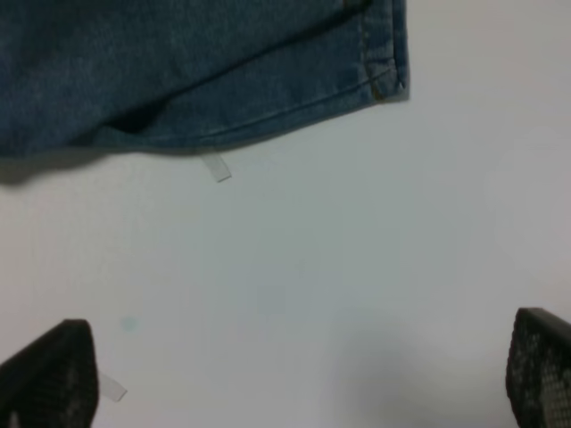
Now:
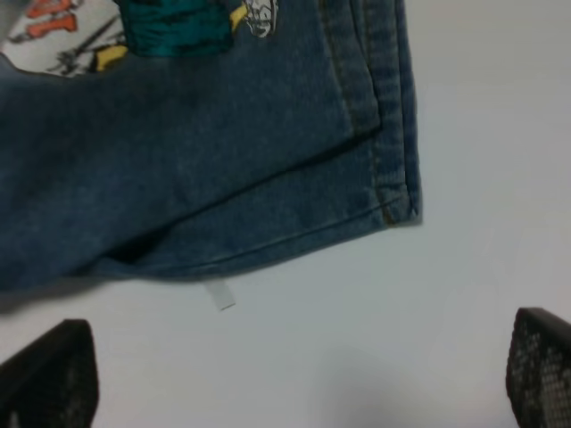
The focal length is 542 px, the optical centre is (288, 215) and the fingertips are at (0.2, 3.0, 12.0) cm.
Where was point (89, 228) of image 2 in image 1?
[89, 97]
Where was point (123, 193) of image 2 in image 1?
[119, 65]
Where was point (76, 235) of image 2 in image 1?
[77, 103]
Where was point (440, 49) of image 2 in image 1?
out of view
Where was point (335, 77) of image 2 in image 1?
out of view
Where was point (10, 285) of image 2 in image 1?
[18, 153]
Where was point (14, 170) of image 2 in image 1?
[14, 38]
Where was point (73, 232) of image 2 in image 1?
[74, 100]
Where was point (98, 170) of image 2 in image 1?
[94, 41]
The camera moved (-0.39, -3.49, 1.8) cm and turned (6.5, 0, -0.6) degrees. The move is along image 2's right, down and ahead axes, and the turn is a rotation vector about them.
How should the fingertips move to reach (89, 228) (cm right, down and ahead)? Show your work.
Same point in image 1: (89, 97)
Lens distortion: small
With the camera's turn undone = (89, 97) rotated by (-6.5, 0, 0.6) degrees = (94, 158)
Parallax in y = 158 - 228 = -70 px
Pixels from centre = 158 - 215 = -57 px
Depth = (focal length · move down - pixels from centre · move ahead) / parallax = (542 · (-3.49) - (-57) · 1.8) / (-70) = (-1891.58 - (-102.6)) / (-70) = -1788.98 / (-70) = 25.6 cm
Right of the camera = (x - centre x) · depth / focal length = (89 - 288) · 25.6 / 542 = -9.4 cm
Down from the camera = (y - centre y) · depth / focal length = (228 - 215) · 25.6 / 542 = 0.6 cm
From the fingertips = (right, down, depth) - fingertips = (-9.4, 0.6, 25.6) - (0.2, 3.0, 12.0) = (-9.6, -2.4, 13.6) cm
Between the fingers? no
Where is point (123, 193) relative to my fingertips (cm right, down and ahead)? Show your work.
Same point in image 1: (119, 65)
Lens distortion: small
With the camera's turn undone = (119, 65) rotated by (-6.5, 0, 0.6) degrees = (124, 128)
Parallax in y = 128 - 193 = -65 px
Pixels from centre = 128 - 215 = -87 px
Depth = (focal length · move down - pixels from centre · move ahead) / parallax = (542 · (-3.49) - (-87) · 1.8) / (-65) = (-1891.58 - (-156.6)) / (-65) = -1734.98 / (-65) = 26.7 cm
Right of the camera = (x - centre x) · depth / focal length = (123 - 288) · 26.7 / 542 = -8.1 cm
Down from the camera = (y - centre y) · depth / focal length = (193 - 215) · 26.7 / 542 = -1.1 cm
From the fingertips = (right, down, depth) - fingertips = (-8.1, -1.1, 26.7) - (0.2, 3.0, 12.0) = (-8.3, -4.1, 14.7) cm
Between the fingers? no
